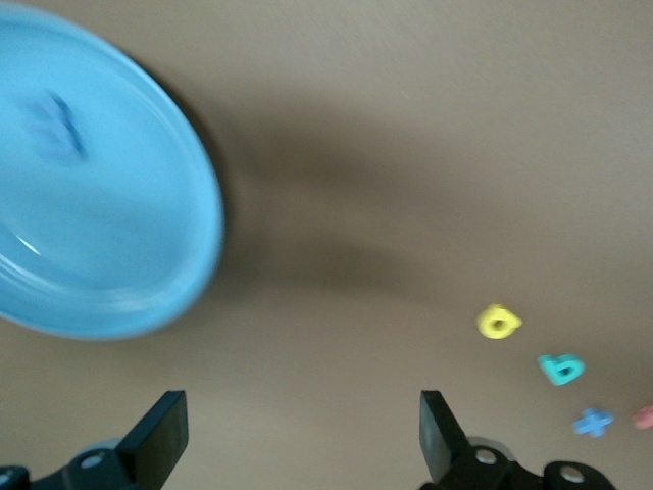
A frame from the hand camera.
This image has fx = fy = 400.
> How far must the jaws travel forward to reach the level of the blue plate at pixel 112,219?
I'd say 9.9 centimeters.
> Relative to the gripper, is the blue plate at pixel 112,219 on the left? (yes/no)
yes
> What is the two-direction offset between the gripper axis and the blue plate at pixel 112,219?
Move the gripper 13.2 centimeters left and 7.3 centimeters up.
